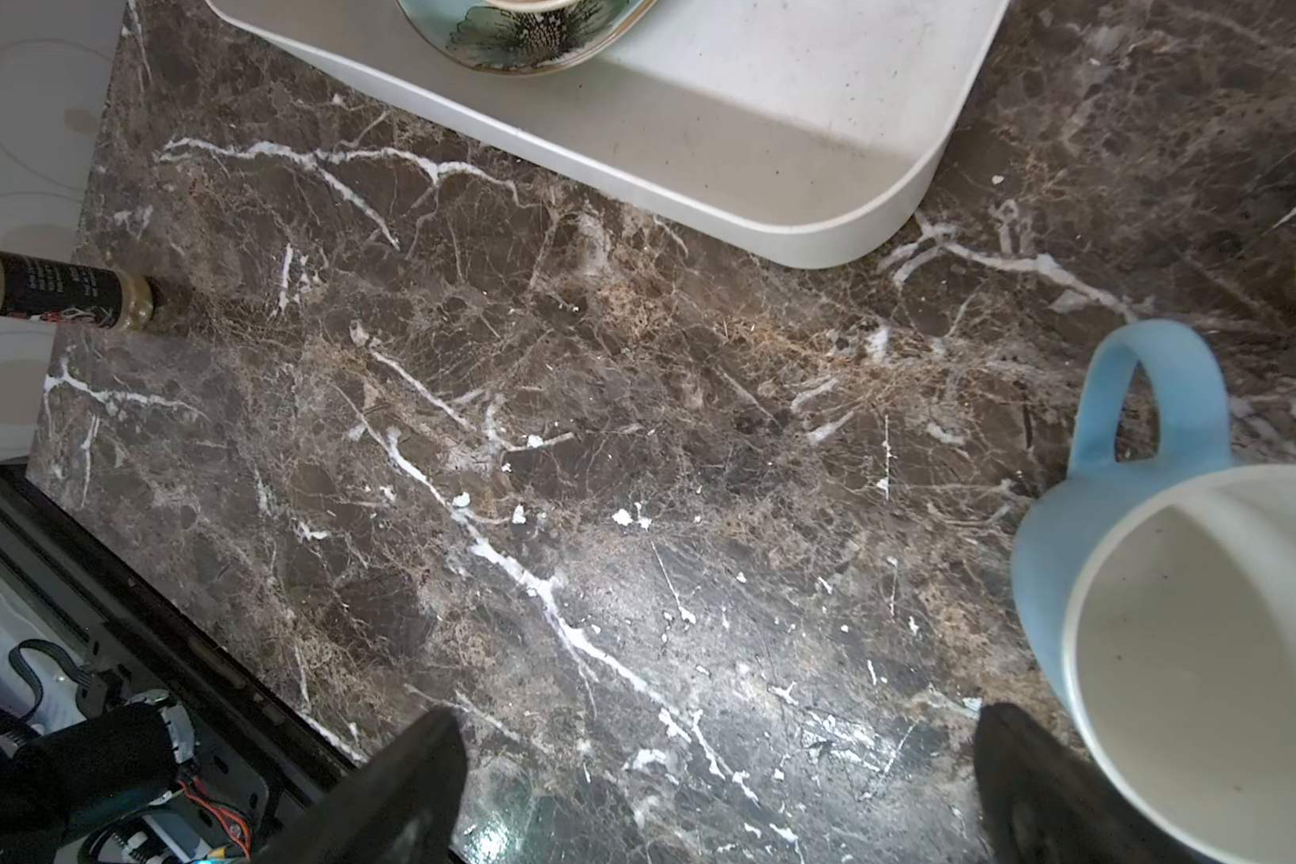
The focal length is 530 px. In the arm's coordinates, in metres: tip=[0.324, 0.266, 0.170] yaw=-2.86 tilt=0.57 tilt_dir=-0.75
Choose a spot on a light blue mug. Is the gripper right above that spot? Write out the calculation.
Light blue mug: at (1251, 609)
Where the gripper would land: (821, 554)
Offset right in the picture ≈ 0.137 m
Offset up in the picture ≈ -0.001 m
Picture right, in the arm's axes = (cos(yaw), sin(yaw)) = (cos(-2.86), sin(-2.86)) = (-0.961, -0.278)
Picture up, in the arm's axes = (-sin(yaw), cos(yaw)) = (0.278, -0.961)
Move = offset right · picture right + offset up · picture up = 0.137 · (-0.961, -0.278) + (-0.001) · (0.278, -0.961) = (-0.132, -0.037) m
Goal = tip + move = (0.324, 0.266) + (-0.132, -0.037) = (0.192, 0.229) m
Distance to move = √((-0.132)² + (-0.037)²) = 0.137 m
Lined up (within 0.02 m)? 0.137 ≥ 0.02, so no
